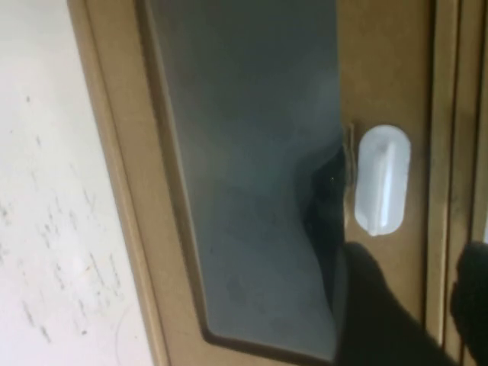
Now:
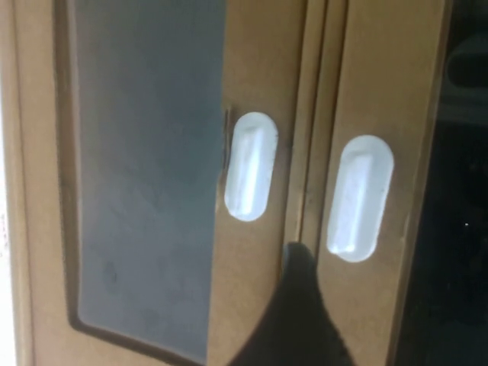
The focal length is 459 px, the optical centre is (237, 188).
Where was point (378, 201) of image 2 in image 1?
out of view
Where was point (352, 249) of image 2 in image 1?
out of view
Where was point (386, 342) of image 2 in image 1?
out of view
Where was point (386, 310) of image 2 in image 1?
out of view
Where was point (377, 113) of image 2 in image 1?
out of view
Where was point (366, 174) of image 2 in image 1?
out of view
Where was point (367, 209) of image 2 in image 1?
out of view
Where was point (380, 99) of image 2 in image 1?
out of view
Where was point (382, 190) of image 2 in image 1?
out of view
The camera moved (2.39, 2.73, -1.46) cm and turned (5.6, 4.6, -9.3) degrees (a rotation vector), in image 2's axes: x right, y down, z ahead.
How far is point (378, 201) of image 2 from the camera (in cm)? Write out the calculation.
Match in image 1: out of view, so can't triangulate
Depth ≈ 13.3 cm
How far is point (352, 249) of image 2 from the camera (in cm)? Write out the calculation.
Match in image 1: out of view, so can't triangulate
Depth ≈ 13.7 cm
